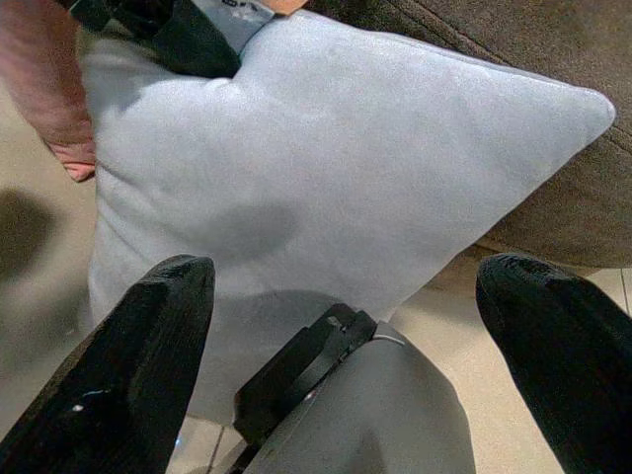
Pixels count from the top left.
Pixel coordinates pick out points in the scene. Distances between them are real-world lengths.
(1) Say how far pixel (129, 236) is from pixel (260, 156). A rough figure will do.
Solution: approx. 10 cm
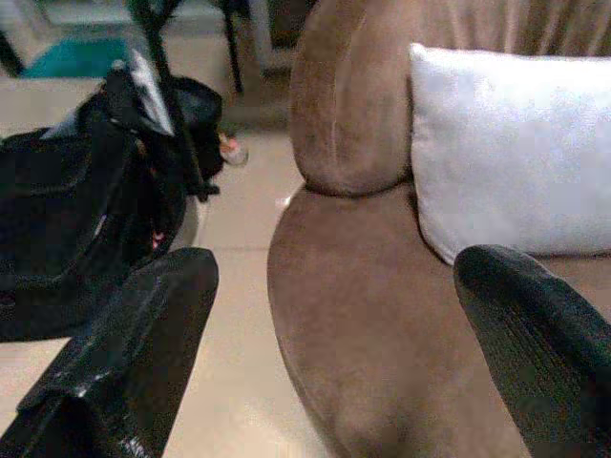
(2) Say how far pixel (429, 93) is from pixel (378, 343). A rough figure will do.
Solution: approx. 30 cm
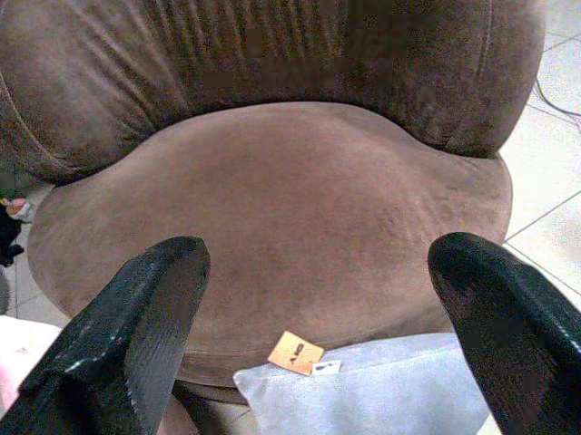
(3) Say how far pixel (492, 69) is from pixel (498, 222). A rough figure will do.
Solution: approx. 21 cm
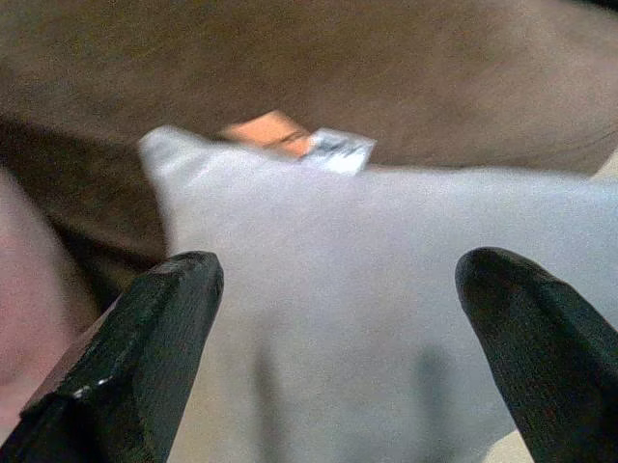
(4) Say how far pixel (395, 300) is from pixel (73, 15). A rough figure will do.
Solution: approx. 28 cm
